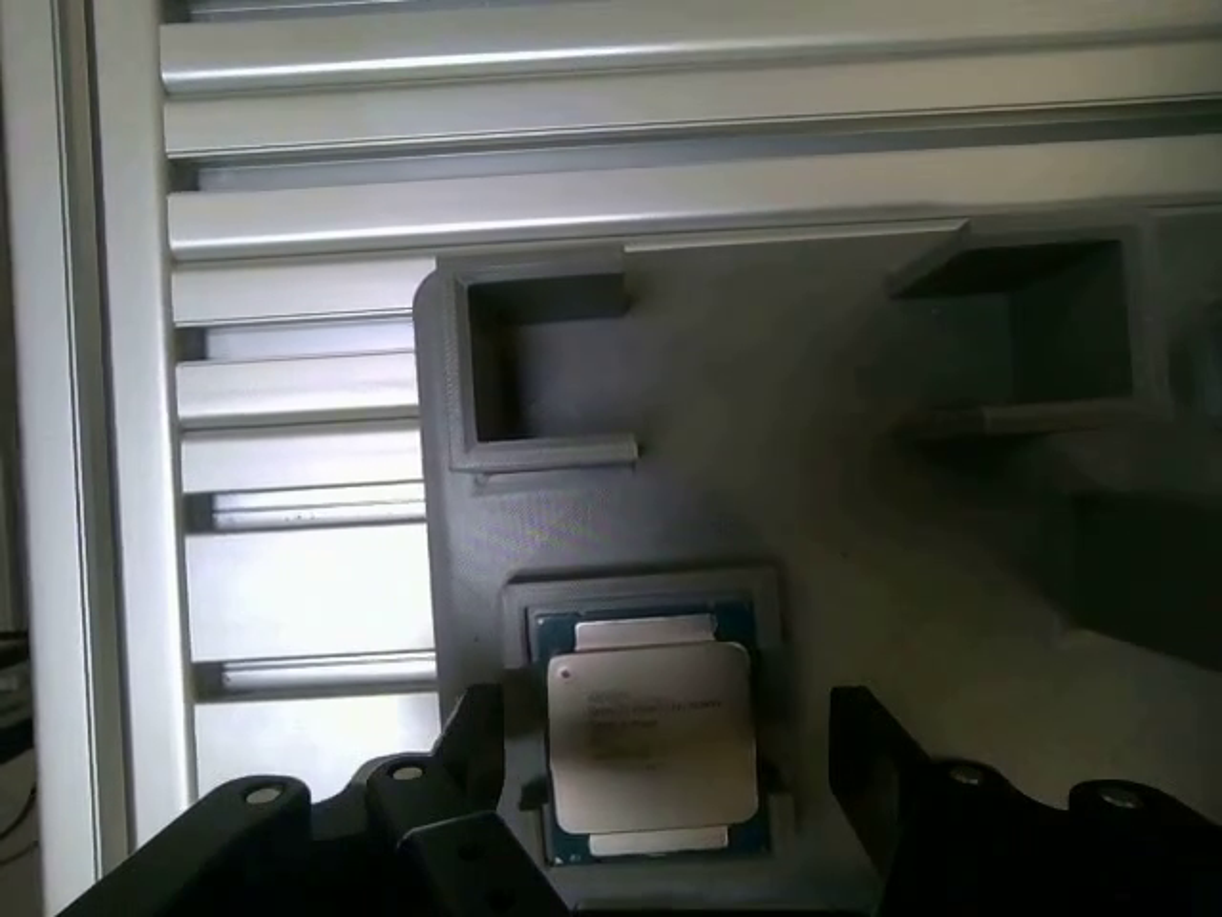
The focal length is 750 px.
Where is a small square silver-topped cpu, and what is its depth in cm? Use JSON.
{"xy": [652, 734], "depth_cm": 15.0}
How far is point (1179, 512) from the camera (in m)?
0.134
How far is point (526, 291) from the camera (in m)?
0.139
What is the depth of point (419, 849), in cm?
8.5
